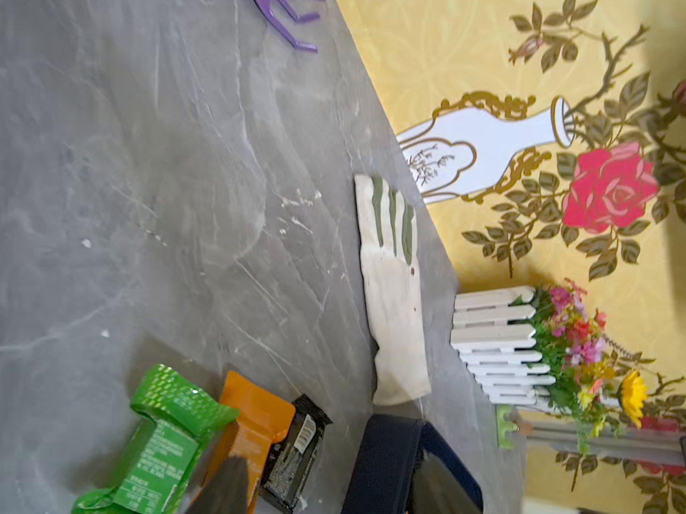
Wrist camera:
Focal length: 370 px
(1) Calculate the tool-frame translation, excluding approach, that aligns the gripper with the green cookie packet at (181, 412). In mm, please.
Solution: left: 86 / down: 85
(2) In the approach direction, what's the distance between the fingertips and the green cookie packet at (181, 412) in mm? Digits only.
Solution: 100
